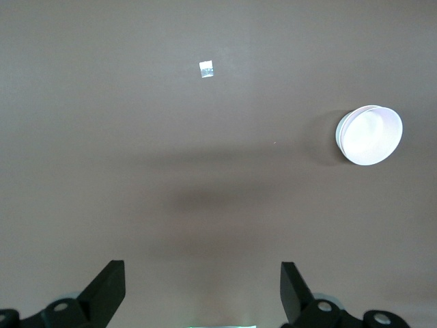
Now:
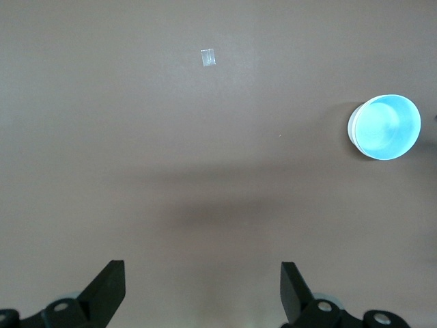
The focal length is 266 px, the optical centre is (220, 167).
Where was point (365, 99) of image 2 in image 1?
[353, 108]
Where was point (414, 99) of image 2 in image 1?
[398, 109]
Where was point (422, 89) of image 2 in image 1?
[405, 99]
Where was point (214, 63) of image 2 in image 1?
[211, 74]
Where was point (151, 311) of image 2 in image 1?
[154, 304]
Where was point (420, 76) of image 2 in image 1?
[403, 87]
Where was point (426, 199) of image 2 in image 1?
[407, 199]
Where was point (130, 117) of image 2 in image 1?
[132, 125]
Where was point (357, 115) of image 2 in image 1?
[345, 124]
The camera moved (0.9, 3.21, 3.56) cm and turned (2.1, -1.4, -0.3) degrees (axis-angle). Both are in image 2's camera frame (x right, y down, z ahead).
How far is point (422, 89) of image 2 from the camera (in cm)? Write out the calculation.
Same point in image 1: (405, 99)
Lens distortion: small
Without the rotation = (405, 99) rotated by (-2.1, 1.4, 0.3) degrees = (413, 109)
Shift in y = 109 - 89 = 20 px
Pixels from centre = 109 - 167 = -58 px
Depth = (focal length * move down - pixels from centre * move ahead) / shift = (266 * 3.21 - (-58) * 3.56) / 20 = (853.86 - (-206.48)) / 20 = 1060.34 / 20 = 53.0 cm
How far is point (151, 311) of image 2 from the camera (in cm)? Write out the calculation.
Same point in image 1: (154, 304)
Lens distortion: small
Without the rotation = (154, 304) rotated by (-2.1, 1.4, 0.3) degrees = (159, 315)
Shift in x = 159 - 151 = 8 px, too small to triangulate
Depth by eye ~ 63.5 cm
